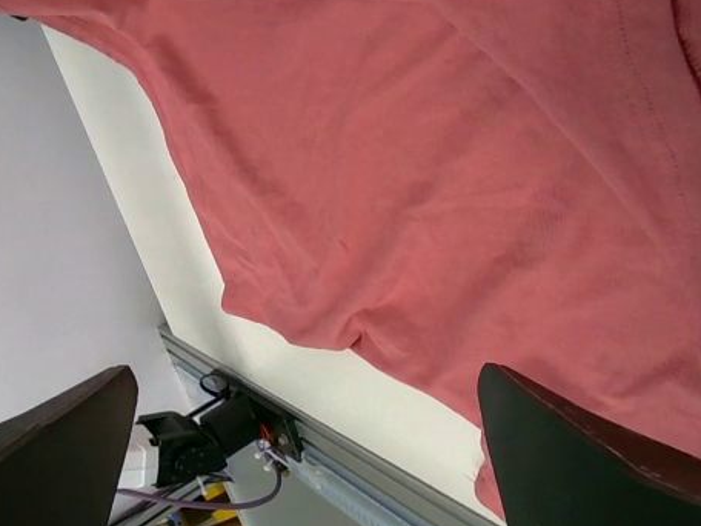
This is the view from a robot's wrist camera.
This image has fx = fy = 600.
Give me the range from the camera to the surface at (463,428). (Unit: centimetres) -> ~41.5 cm
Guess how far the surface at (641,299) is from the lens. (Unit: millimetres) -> ~263 mm
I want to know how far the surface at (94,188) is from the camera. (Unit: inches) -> ~34.6 in
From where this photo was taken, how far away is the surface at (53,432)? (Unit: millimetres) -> ~98 mm
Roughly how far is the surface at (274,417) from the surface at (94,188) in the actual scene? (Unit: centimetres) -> ~45.7 cm
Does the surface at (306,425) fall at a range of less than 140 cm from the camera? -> Yes
